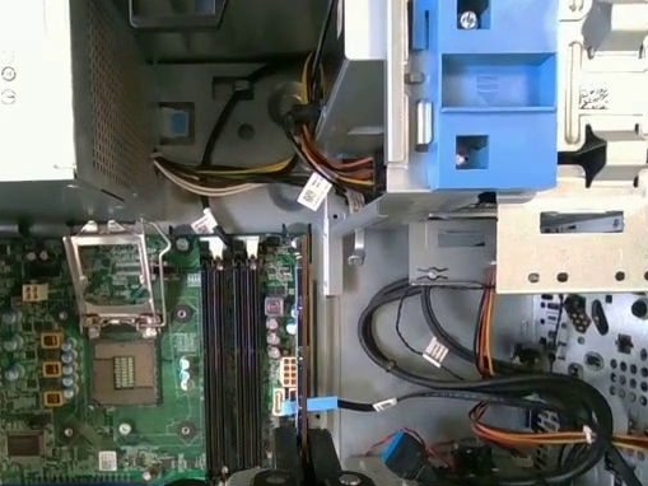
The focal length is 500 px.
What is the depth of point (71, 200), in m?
0.219
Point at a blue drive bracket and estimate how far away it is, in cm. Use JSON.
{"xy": [485, 54], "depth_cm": 15.7}
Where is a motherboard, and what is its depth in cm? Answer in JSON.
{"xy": [83, 406], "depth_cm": 32.0}
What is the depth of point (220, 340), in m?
0.312
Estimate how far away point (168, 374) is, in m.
0.319
